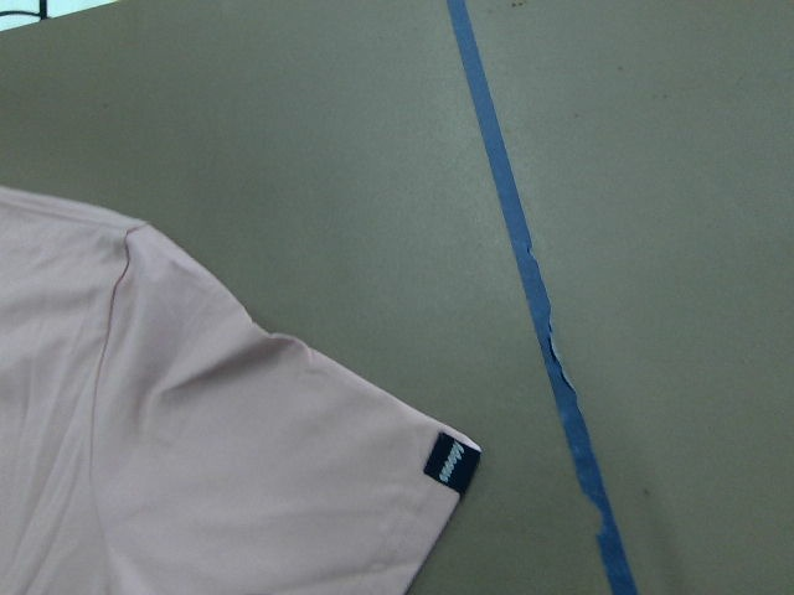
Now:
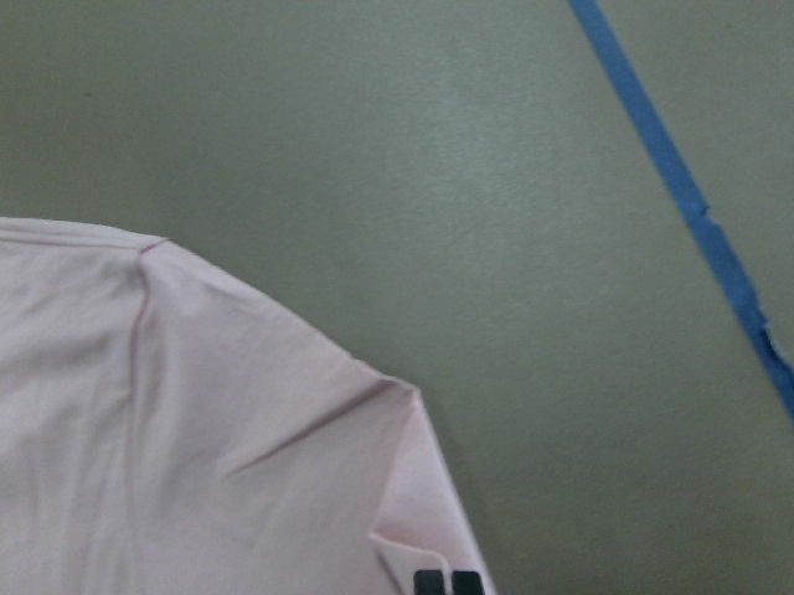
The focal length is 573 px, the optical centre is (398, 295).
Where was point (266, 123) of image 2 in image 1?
[232, 147]
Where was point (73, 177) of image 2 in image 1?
[85, 171]
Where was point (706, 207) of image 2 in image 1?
[530, 246]
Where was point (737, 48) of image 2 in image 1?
[578, 133]
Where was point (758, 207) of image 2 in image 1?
[567, 250]
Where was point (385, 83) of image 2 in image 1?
[323, 128]
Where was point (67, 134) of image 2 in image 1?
[85, 138]
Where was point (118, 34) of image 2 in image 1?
[133, 65]
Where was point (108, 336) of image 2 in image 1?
[95, 291]
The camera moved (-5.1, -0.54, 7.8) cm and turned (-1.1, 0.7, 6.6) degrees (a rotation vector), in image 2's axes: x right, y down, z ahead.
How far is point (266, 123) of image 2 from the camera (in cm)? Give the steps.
Same point in image 1: (232, 147)
Lens distortion: small
Corrected for the turn = (232, 147) rotated by (1.1, -0.7, -6.6) degrees = (207, 155)
Shift in x = 207 - 266 = -59 px
Pixels from centre = 207 - 398 = -191 px
Depth = (focal length · move right - pixels from centre · move ahead) / shift = (573 · (-5.1) - (-191) · 7.8) / (-59) = (-2922.3 - (-1489.8)) / (-59) = -1432.5 / (-59) = 24.3 cm
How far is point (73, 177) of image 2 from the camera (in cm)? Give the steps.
Same point in image 1: (85, 171)
Lens distortion: small
Corrected for the turn = (85, 171) rotated by (1.1, -0.7, -6.6) degrees = (62, 196)
Shift in y = 196 - 177 = 19 px
Pixels from centre = 196 - 295 = -99 px
Depth = (focal length · move down - pixels from centre · move ahead) / shift = (573 · (-0.54) - (-99) · 7.8) / 19 = (-309.42 - (-772.2)) / 19 = 462.78 / 19 = 24.4 cm
